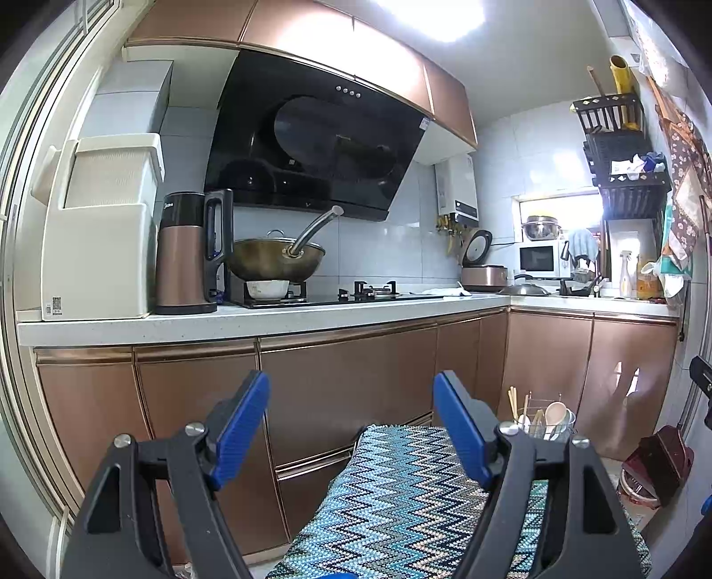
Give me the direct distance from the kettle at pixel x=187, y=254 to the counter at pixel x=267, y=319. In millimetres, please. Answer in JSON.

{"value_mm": 219}

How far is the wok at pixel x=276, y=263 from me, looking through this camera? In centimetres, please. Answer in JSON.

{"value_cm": 73}

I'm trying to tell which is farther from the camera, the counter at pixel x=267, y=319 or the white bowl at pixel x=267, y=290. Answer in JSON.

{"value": "white bowl"}

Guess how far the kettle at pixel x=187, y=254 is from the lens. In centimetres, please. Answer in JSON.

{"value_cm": 48}

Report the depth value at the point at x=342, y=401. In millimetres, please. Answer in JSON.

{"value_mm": 656}

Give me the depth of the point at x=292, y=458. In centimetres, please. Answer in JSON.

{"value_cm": 58}

